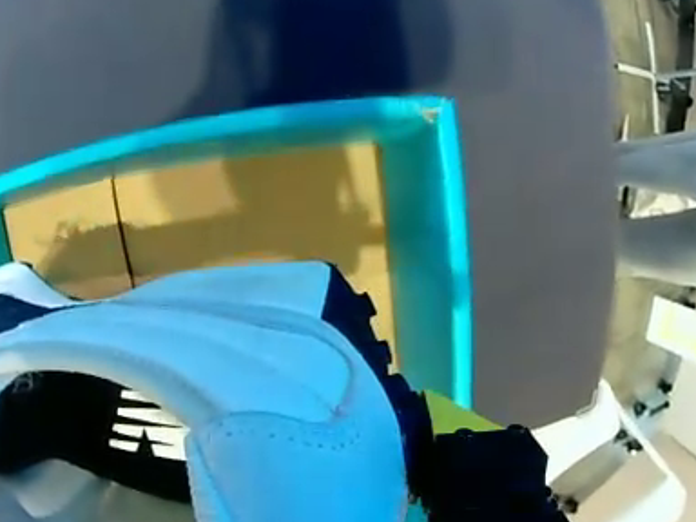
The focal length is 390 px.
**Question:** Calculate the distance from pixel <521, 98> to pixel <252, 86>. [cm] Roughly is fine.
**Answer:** Roughly 22 cm.

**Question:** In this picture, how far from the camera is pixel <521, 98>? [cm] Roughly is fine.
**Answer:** Roughly 27 cm.

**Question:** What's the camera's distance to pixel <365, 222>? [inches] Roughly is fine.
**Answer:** Roughly 11 in.

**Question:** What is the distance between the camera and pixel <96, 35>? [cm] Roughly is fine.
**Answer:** Roughly 23 cm.

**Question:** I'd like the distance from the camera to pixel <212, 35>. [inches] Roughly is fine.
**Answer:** Roughly 10 in.

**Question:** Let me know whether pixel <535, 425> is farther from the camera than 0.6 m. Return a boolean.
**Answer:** False

